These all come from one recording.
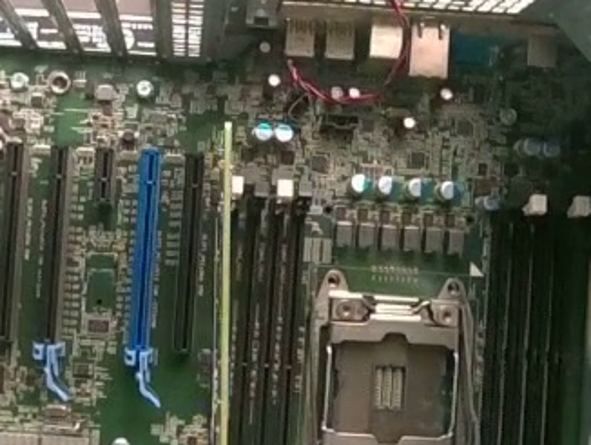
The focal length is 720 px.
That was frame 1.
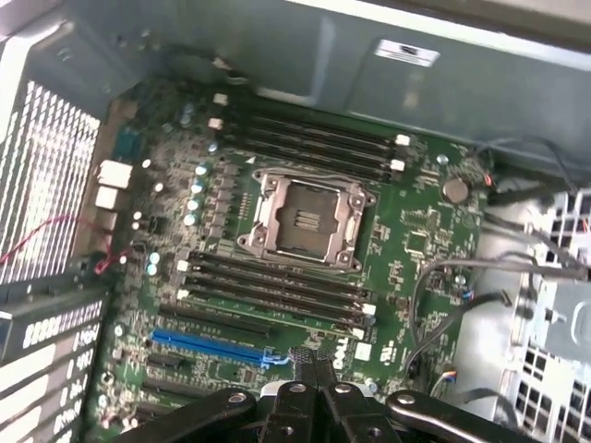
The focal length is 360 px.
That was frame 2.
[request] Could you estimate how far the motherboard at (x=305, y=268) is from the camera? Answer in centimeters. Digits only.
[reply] 29.6
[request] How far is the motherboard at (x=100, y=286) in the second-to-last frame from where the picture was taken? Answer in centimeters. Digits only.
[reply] 31.9
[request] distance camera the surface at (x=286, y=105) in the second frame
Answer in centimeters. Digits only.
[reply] 30.0
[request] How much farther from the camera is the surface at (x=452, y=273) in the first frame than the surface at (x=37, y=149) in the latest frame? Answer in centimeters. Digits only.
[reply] 14.0
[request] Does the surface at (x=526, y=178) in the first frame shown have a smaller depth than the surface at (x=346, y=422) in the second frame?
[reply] No
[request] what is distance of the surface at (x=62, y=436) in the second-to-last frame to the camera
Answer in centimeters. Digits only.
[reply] 30.7
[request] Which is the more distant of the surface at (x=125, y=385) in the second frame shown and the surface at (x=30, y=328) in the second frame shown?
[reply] surface at (x=125, y=385) in the second frame shown
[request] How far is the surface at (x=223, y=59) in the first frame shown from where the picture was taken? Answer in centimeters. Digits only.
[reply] 33.4
